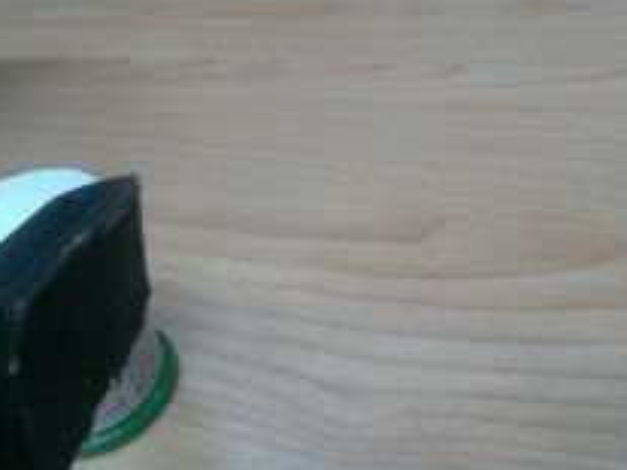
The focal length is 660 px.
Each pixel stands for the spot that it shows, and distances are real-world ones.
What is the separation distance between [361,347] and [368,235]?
1.69 inches

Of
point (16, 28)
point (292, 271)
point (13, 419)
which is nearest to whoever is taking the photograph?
point (13, 419)

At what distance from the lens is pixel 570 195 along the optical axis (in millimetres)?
199

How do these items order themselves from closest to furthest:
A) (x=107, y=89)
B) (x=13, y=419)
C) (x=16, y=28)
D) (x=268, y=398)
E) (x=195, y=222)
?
(x=13, y=419)
(x=268, y=398)
(x=195, y=222)
(x=107, y=89)
(x=16, y=28)

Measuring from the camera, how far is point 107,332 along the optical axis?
0.084 metres

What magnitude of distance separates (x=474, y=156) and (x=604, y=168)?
0.042 meters

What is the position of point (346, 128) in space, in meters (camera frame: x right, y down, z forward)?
(0.013, -0.040, 0.246)

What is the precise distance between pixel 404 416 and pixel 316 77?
0.173m

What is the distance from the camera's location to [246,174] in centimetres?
23.4

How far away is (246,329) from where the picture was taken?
17.8 cm

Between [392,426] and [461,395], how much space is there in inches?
0.69

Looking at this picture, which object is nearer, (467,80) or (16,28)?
(467,80)

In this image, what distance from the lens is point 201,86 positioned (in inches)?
11.55

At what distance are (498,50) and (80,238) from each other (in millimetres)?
242

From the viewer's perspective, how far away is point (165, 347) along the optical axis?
0.570 feet

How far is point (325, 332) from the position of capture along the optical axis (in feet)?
0.567

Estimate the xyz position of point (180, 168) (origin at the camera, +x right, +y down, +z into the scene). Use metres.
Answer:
(-0.049, -0.025, 0.244)

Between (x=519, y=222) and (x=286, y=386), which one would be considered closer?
(x=286, y=386)

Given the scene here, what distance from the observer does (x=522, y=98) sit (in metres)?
0.245

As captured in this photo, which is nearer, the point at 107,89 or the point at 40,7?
the point at 107,89

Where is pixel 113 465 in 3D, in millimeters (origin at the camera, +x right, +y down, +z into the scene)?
(-45, 51, 153)

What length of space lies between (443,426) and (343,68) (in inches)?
7.15

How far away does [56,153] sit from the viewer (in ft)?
0.877
